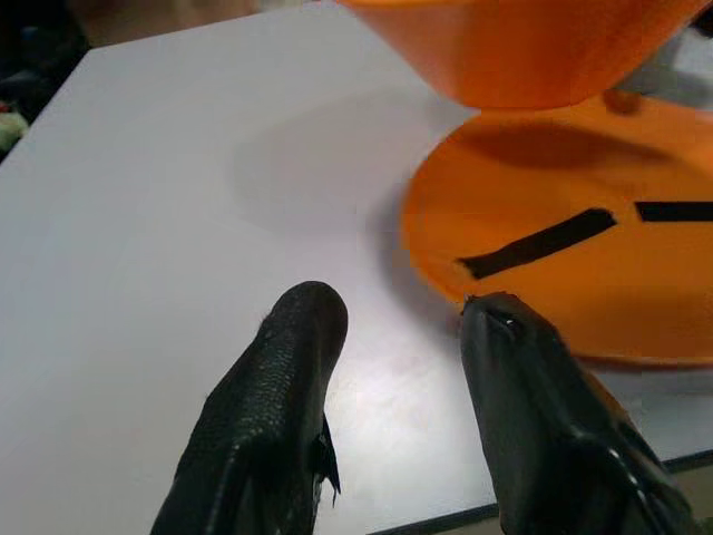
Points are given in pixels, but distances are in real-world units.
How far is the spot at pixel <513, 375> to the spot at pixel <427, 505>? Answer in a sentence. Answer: Measured in 3D, the distance from the spot at pixel <513, 375> to the spot at pixel <427, 505> is 0.130 m.
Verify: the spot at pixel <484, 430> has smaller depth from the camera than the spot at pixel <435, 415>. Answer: yes
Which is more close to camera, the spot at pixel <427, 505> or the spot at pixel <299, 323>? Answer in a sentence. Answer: Of the two, the spot at pixel <427, 505> and the spot at pixel <299, 323>, the one nearest the camera is the spot at pixel <299, 323>.
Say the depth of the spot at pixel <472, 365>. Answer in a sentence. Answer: The spot at pixel <472, 365> is at a depth of 0.089 m.
